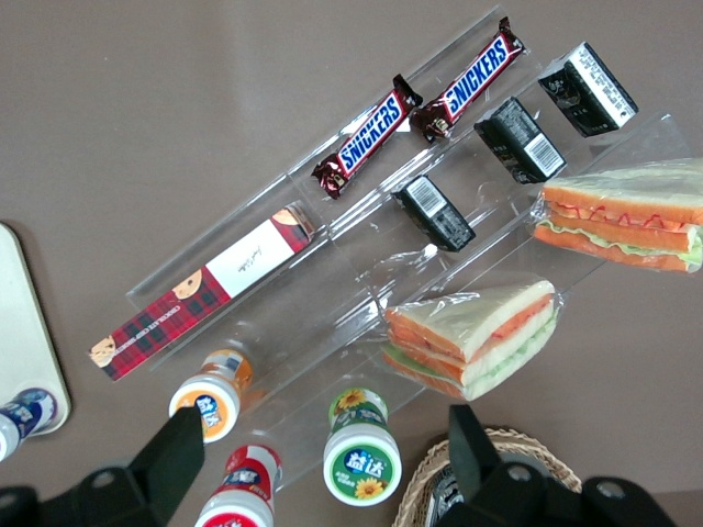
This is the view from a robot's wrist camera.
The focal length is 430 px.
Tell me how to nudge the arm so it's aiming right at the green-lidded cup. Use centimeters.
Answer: right: 1.4 / down: 10.2
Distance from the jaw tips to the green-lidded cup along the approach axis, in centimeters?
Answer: 12.6
